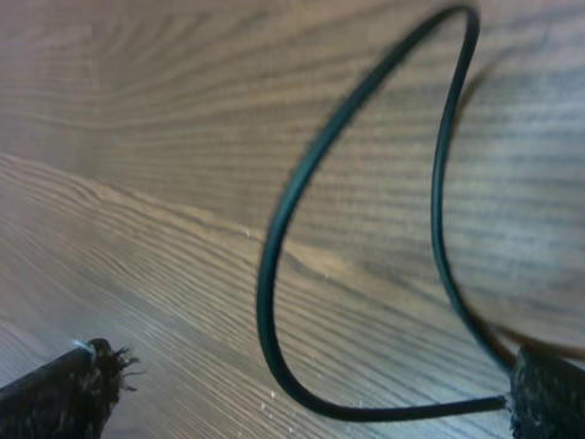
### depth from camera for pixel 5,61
~17 in.

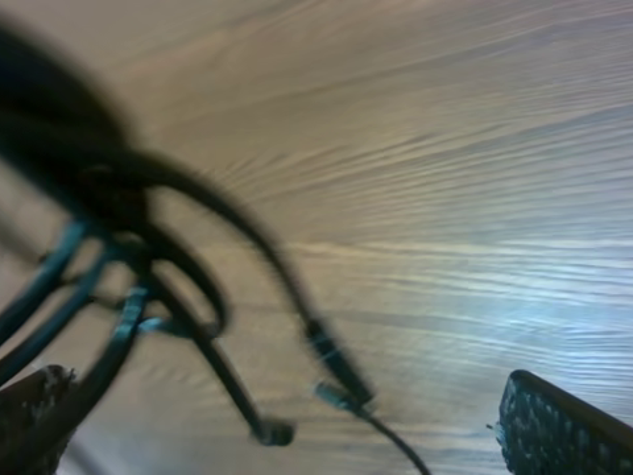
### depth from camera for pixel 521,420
~4 in.

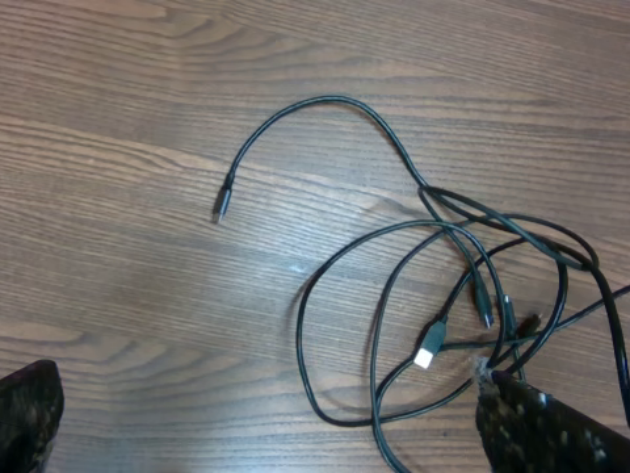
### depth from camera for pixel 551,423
~3 in.

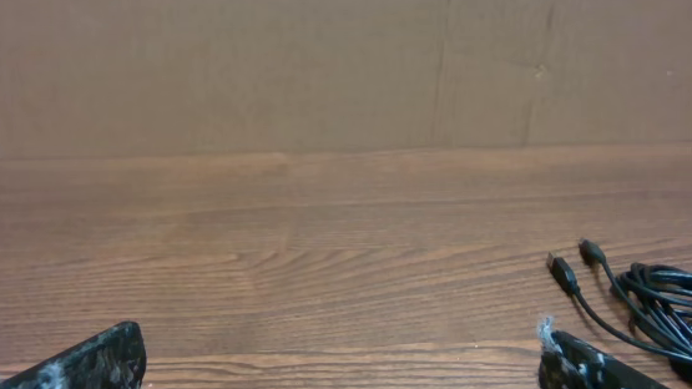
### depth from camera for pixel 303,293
~14 in.

